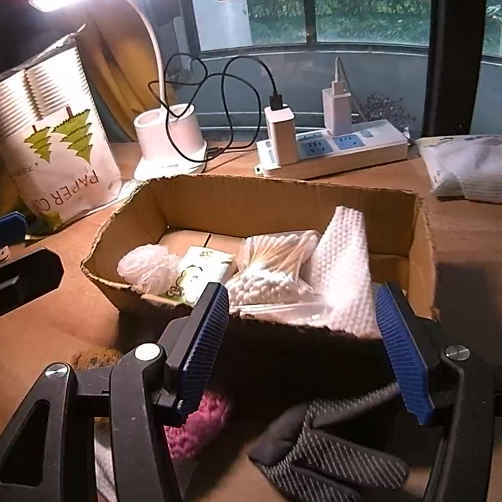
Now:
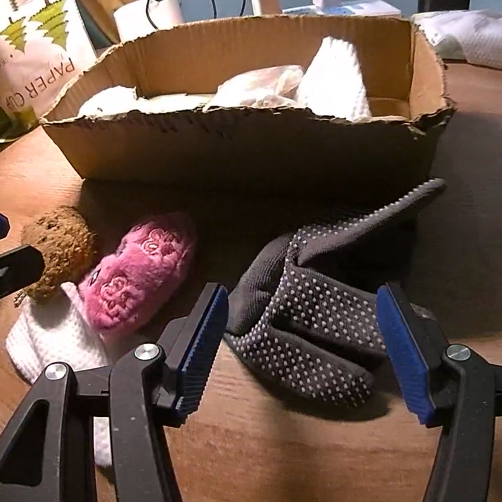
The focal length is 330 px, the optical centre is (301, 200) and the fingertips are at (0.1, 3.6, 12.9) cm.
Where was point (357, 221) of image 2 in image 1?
[356, 401]
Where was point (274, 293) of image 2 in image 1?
[295, 444]
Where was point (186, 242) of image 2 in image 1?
[227, 402]
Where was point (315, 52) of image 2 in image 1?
[328, 221]
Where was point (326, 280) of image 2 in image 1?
[332, 439]
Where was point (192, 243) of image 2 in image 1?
[231, 401]
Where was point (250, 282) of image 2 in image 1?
[278, 435]
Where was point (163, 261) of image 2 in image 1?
[211, 417]
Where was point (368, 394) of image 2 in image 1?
out of view
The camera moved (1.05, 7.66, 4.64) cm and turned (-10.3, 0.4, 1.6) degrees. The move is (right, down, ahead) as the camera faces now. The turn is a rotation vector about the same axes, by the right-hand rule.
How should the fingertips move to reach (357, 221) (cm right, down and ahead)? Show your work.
Match in image 1: (356, 401)
Lens distortion: too large to triangulate
Depth by eye: about 13.8 cm
Right of the camera = (x - centre x) * depth / focal length = (357 - 301) * 13.8 / 330 = 2.3 cm
Down from the camera = (y - centre y) * depth / focal length = (221 - 200) * 13.8 / 330 = 0.9 cm
From the fingertips = (right, down, depth) - fingertips = (2.3, 0.9, 13.8) - (0.1, 3.6, 12.9) = (2.2, -2.7, 0.9) cm
If I closed now, would that point be between the fingertips? no
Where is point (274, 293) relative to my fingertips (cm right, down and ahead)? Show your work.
Match in image 1: (295, 444)
Lens distortion: too large to triangulate
Depth by eye: about 13.7 cm
Right of the camera = (x - centre x) * depth / focal length = (274 - 301) * 13.7 / 330 = -1.1 cm
Down from the camera = (y - centre y) * depth / focal length = (293 - 200) * 13.7 / 330 = 3.9 cm
From the fingertips = (right, down, depth) - fingertips = (-1.1, 3.9, 13.7) - (0.1, 3.6, 12.9) = (-1.2, 0.3, 0.8) cm
If I closed now, would that point be between the fingertips? maybe
